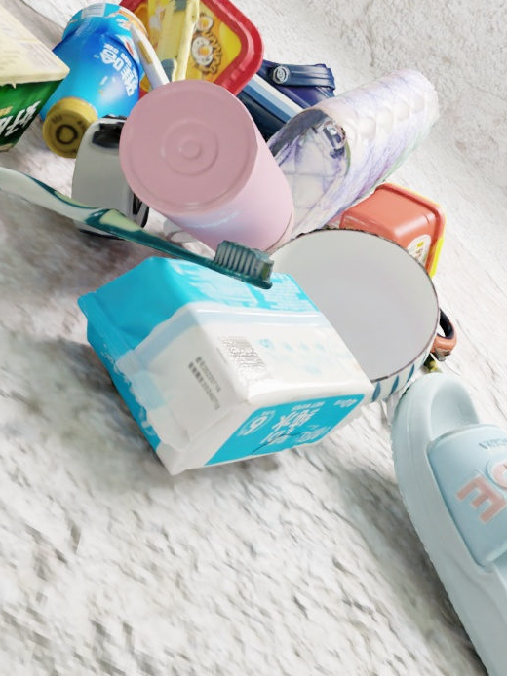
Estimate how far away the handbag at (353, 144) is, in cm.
74.8
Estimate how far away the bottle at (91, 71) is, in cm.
59.5
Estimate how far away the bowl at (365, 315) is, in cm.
55.9
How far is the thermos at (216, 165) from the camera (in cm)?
50.7
